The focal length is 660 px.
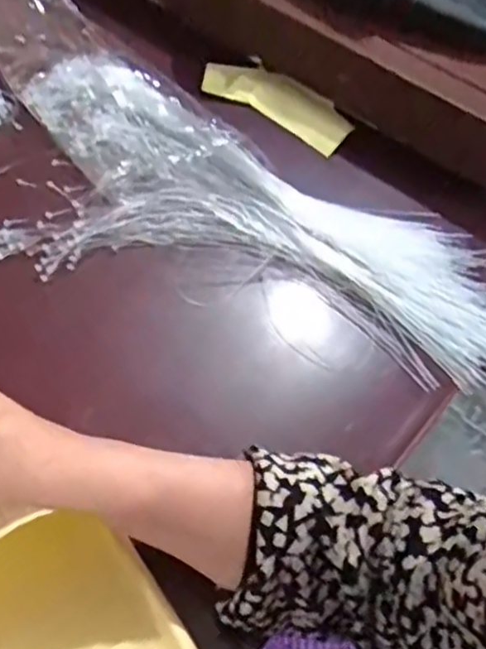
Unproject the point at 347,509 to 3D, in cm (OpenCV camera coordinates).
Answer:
(5.8, 10.3, 36.2)

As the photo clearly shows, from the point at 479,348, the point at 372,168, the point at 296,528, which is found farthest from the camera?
the point at 372,168

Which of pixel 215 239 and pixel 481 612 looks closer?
pixel 481 612

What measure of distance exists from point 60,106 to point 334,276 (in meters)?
0.32

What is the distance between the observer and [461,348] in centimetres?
50.8

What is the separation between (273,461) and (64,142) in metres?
0.39

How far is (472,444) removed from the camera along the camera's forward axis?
52.85 inches

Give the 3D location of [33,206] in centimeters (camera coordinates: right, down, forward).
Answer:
(-18.0, -10.1, 56.5)

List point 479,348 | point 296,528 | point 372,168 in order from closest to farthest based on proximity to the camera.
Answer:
point 296,528, point 479,348, point 372,168

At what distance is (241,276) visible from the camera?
1.805ft

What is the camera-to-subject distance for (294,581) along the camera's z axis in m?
0.35

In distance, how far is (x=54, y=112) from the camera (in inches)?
24.97

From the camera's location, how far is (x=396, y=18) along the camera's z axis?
1.940 feet

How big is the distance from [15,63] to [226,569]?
0.55 metres

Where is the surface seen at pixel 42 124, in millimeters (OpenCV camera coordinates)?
(-191, -190, 628)

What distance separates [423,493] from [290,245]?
0.821 ft

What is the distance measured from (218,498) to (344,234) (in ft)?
0.91

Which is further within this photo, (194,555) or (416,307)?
(416,307)

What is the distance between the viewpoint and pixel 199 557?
1.204 feet

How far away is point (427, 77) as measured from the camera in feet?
1.92

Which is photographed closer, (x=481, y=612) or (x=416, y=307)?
(x=481, y=612)

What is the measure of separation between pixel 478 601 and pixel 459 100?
0.44m

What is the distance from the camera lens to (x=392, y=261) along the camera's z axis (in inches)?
21.40
